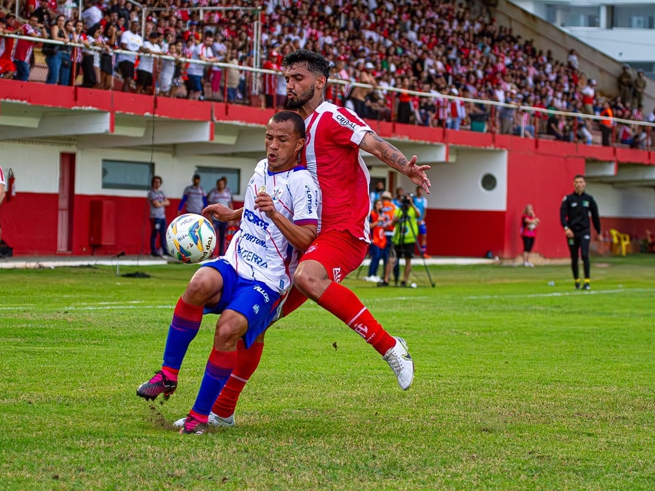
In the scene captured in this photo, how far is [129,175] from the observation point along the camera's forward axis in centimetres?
2794

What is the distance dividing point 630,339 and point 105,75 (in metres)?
13.7

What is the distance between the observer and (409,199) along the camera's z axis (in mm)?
20343

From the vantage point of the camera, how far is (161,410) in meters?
6.45

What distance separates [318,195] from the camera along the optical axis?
20.2 feet

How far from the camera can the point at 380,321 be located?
41.5 ft

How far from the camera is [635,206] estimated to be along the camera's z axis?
43963 mm

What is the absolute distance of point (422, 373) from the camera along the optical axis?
27.7 ft

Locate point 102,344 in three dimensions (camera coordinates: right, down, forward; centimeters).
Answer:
(-214, 94, 958)

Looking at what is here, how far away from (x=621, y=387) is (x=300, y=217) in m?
3.31

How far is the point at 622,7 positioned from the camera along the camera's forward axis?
59279 mm

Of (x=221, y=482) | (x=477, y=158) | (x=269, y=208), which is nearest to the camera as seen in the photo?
(x=221, y=482)

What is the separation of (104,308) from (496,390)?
7058mm

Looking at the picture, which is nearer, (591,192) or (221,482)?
(221,482)

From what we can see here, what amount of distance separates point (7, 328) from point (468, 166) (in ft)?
83.7

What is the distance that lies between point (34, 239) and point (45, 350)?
17652 millimetres

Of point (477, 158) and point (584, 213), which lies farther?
point (477, 158)

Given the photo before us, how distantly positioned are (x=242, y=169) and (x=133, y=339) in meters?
20.9

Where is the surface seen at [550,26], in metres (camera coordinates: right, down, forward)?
(9.44, -9.30, 42.90)

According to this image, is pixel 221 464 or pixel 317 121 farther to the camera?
pixel 317 121

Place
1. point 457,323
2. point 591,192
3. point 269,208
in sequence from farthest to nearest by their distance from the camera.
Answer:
point 591,192 > point 457,323 > point 269,208

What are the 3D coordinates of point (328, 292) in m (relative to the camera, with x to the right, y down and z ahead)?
(0.00, 0.28, 5.97)

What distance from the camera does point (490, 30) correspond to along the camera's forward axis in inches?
1534
